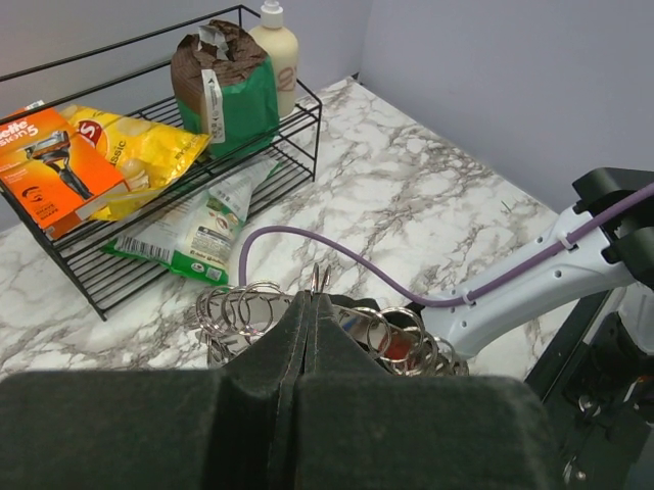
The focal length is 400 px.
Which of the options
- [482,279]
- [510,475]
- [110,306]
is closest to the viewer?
[510,475]

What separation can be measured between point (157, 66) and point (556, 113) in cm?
71.5

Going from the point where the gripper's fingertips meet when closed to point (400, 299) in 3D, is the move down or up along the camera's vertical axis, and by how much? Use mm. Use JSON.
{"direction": "down", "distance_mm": 60}

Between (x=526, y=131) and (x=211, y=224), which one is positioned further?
(x=526, y=131)

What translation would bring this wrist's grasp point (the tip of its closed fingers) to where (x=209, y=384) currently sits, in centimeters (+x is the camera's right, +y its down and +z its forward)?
(-0.5, -0.6, -11.3)

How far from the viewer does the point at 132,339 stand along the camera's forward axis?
1.788ft

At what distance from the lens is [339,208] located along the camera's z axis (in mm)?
736

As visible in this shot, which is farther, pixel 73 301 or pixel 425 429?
pixel 73 301

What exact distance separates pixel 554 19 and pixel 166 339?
0.816m

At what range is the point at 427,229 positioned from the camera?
2.405 feet

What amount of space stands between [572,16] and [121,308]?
85.5 cm

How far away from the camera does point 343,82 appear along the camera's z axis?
0.991 meters

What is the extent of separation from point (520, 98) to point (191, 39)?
24.52 inches

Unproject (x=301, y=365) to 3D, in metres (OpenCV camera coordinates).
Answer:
(-0.006, 0.024, 0.082)

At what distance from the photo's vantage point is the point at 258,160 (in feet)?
2.119

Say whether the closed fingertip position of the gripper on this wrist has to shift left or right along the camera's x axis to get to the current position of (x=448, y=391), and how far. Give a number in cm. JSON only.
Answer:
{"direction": "right", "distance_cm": 1.6}

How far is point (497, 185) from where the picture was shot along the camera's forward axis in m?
0.831

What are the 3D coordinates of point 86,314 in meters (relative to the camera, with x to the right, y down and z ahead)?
(-0.342, 0.091, 0.557)

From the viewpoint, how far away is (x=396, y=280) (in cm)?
65.7

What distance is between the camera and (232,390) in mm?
40

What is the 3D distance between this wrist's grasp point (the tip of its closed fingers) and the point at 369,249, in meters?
0.545

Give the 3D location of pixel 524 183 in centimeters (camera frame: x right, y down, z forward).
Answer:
(42.7, -14.6, 87.1)

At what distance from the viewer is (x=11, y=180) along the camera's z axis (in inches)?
17.58

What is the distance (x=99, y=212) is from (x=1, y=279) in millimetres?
259

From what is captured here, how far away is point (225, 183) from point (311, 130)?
12.90 inches

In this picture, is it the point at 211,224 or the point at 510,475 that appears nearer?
the point at 510,475

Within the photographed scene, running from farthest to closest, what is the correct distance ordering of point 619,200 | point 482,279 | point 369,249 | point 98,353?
point 369,249 > point 98,353 > point 482,279 > point 619,200
